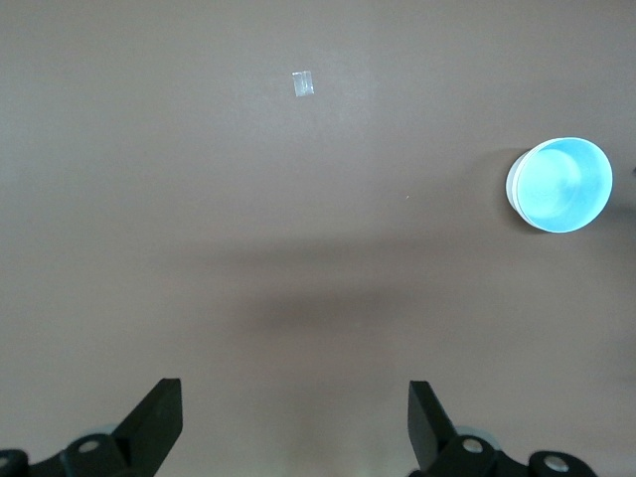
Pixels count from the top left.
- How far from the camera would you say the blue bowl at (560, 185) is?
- Approximately 532 mm.
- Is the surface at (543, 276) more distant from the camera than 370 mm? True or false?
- True.
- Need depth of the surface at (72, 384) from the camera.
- Approximately 607 mm.
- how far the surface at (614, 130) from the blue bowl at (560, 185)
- Approximately 100 mm.
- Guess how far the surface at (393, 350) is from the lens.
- Approximately 594 mm.
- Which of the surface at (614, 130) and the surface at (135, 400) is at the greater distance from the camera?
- The surface at (135, 400).
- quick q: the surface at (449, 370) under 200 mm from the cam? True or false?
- False.
